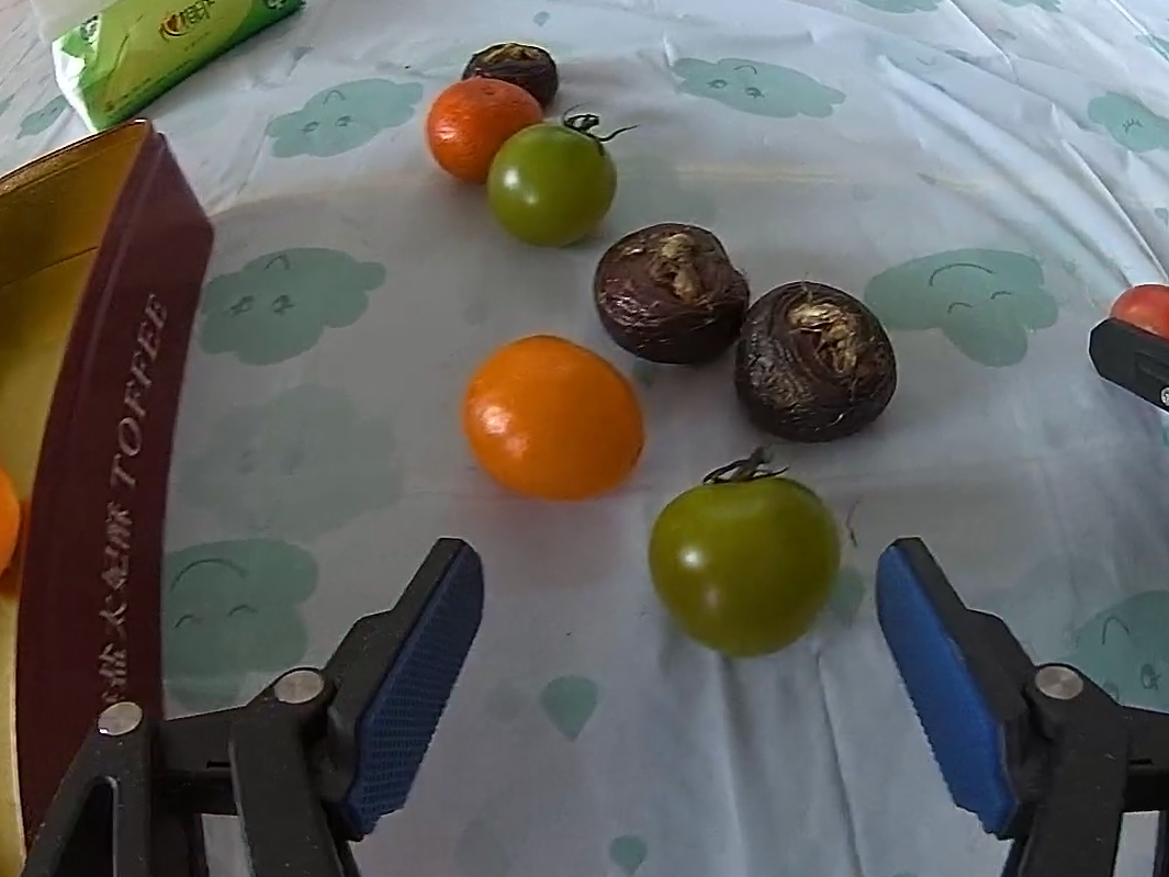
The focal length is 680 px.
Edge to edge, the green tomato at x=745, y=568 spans 3.6 centimeters.
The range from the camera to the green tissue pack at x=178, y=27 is 22.9 centimeters.
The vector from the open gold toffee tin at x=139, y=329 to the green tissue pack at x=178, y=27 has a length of 20.4 centimeters.
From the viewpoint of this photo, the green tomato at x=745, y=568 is 11.5 centimeters away.
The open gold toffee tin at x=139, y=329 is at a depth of 14.1 centimeters.
